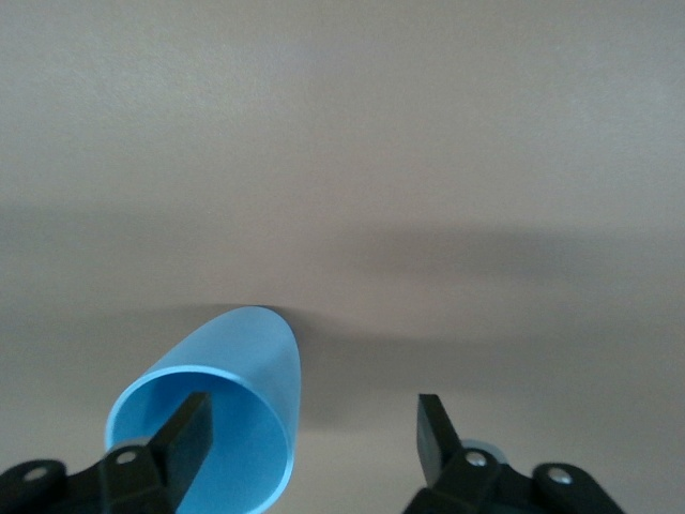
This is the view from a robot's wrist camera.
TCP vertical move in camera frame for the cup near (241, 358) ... Up
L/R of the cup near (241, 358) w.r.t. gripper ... Left
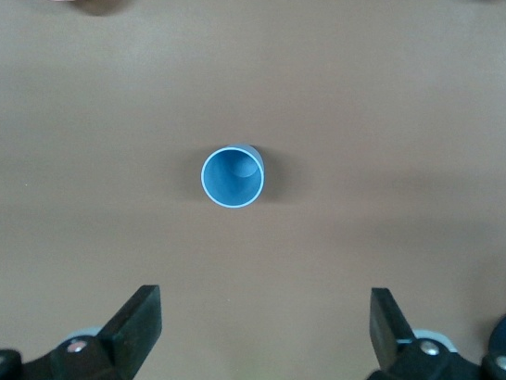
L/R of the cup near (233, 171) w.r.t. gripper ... Left
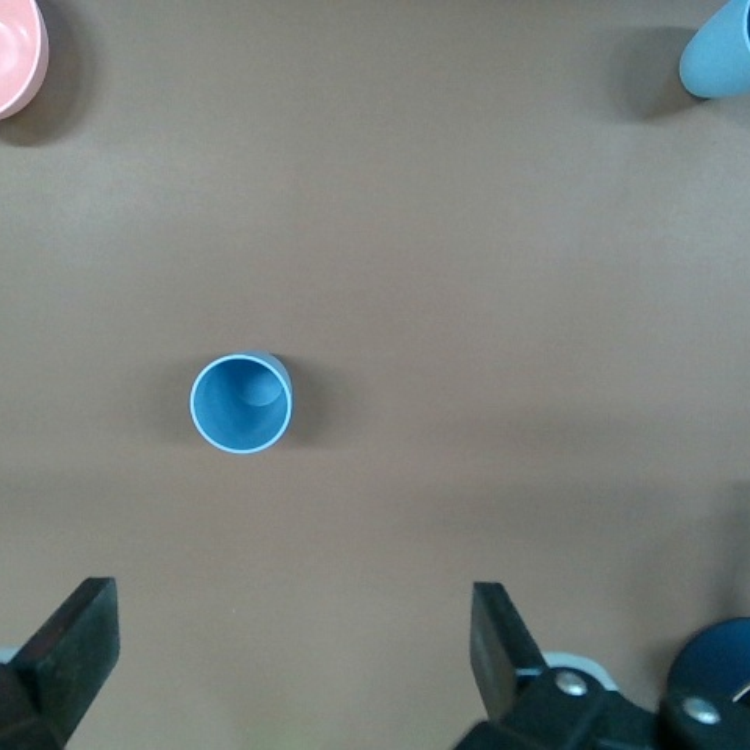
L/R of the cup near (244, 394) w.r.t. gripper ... Left
